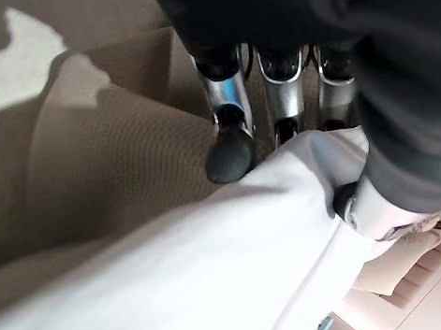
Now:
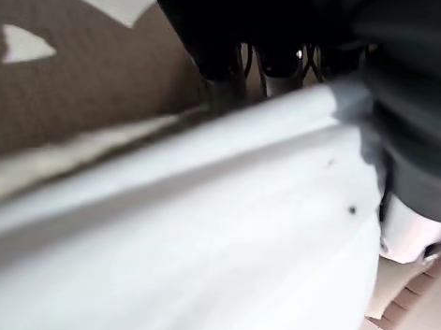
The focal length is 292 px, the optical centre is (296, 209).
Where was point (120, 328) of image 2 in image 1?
out of view
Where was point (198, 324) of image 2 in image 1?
out of view
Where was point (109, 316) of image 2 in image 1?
out of view
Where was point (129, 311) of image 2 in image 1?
out of view
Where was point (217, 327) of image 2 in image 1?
out of view
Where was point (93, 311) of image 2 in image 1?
out of view
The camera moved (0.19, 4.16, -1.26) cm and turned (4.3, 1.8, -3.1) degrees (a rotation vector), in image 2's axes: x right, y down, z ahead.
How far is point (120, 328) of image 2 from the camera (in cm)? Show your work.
Match in image 1: out of view, so can't triangulate
Depth by eye ~ 8.7 cm
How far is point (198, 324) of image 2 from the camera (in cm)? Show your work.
Match in image 1: out of view, so can't triangulate
Depth by eye ~ 10.0 cm
